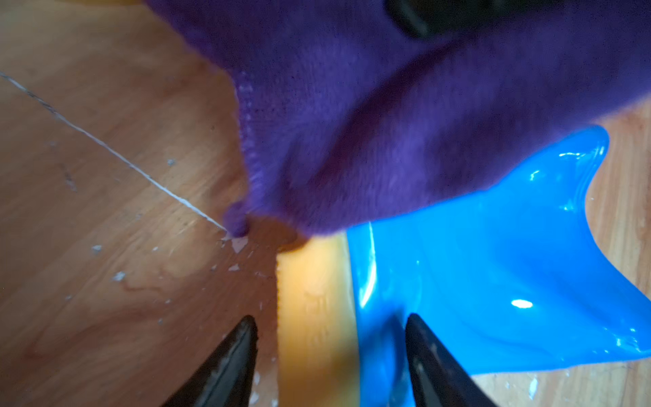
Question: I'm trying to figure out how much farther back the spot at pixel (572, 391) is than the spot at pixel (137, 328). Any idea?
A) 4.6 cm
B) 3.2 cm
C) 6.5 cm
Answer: A

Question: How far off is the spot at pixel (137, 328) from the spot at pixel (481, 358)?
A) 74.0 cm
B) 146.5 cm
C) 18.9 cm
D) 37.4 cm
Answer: C

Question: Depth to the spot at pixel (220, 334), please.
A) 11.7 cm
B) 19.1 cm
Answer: A

